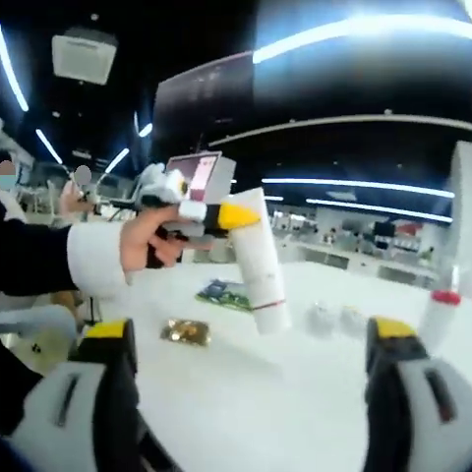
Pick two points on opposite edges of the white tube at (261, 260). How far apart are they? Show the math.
True span ~ 4.6 cm
Endpoints: (239, 266), (277, 257)
Span in pixels = sqrt((277 - 239)**2 + (266 - 257)**2) = 39 px
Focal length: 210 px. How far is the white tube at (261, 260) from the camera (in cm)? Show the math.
Distance = focal length * true span / span in pixels = 210 * 4.6 / 39 = 24.8 cm
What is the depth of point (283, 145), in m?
4.117
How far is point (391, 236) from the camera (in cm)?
448.1
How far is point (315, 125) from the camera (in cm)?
306.3
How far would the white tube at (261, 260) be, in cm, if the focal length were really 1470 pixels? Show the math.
Distance = focal length * true span / span in pixels = 1470 * 4.6 / 39 = 173.4 cm
